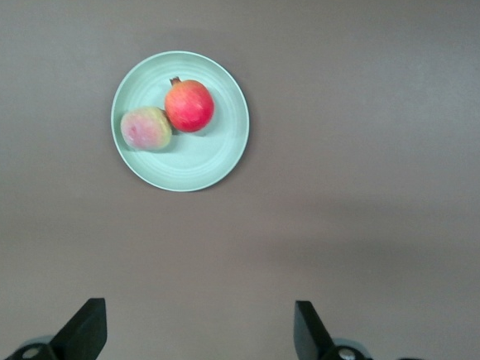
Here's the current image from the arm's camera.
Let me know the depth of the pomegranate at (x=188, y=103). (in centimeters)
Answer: around 47.3 cm
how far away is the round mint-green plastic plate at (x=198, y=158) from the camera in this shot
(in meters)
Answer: around 0.555 m
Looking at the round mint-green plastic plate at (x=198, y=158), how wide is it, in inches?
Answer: around 8.9 in
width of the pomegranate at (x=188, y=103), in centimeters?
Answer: around 7.5 cm
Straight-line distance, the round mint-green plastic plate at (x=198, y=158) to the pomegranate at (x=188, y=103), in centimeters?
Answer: around 11.1 cm
